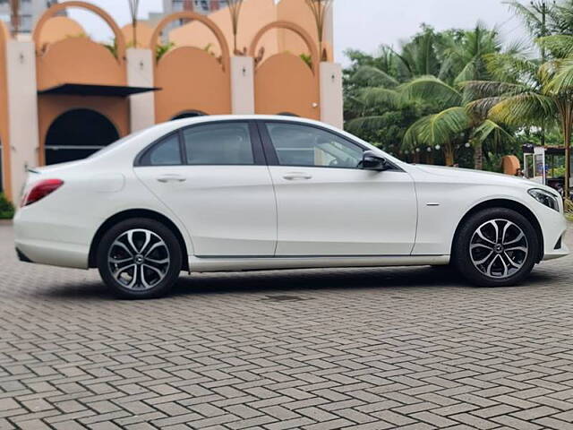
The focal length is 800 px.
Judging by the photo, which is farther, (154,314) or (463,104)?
(463,104)

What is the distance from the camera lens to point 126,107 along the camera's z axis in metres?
26.5

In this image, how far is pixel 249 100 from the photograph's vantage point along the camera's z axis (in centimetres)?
2783

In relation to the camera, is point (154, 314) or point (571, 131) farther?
point (571, 131)

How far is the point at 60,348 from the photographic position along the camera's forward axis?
17.7ft

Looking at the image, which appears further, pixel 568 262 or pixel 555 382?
pixel 568 262

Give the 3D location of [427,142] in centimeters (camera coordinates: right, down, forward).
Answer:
(643, -329, 3669)

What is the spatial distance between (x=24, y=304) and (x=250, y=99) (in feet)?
68.9

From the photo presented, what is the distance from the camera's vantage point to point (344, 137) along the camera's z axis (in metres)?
7.73

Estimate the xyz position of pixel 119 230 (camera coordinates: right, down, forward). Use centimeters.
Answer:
(-150, 14, 723)

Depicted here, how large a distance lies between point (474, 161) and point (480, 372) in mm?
39262

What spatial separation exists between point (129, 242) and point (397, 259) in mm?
2510

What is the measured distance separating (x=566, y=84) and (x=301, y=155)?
1226 centimetres

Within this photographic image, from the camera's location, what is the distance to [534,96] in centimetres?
2234

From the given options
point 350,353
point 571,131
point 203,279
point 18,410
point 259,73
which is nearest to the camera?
point 18,410

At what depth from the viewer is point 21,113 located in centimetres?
2445

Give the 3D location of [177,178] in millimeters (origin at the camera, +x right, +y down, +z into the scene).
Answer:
(-995, -332, 7363)

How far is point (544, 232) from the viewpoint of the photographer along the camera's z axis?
25.7 ft

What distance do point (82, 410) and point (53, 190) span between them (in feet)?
11.8

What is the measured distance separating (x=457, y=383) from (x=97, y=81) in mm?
22972

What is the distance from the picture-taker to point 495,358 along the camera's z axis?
4.82 m

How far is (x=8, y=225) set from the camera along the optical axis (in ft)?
75.5

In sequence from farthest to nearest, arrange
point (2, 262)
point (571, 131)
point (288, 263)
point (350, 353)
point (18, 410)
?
point (571, 131)
point (2, 262)
point (288, 263)
point (350, 353)
point (18, 410)
